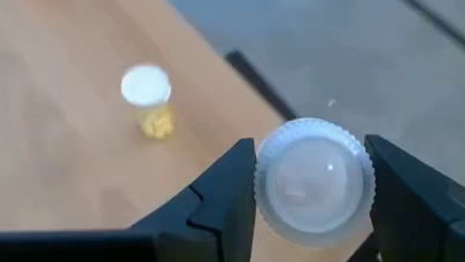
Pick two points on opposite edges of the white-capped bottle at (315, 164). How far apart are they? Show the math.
True size: about 3.2 cm
Edges: (315, 118), (315, 245)
Size in pixels = 245 - 118 = 127 px
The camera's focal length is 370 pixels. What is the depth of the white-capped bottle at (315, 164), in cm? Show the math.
Depth = focal length * true size / size in pixels = 370 * 3.2 / 127 = 9.3 cm
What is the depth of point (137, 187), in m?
0.247
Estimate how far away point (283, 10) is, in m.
1.652
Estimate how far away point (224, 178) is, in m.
0.078
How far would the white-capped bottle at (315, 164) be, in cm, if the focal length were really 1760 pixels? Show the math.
Depth = focal length * true size / size in pixels = 1760 * 3.2 / 127 = 44.3 cm
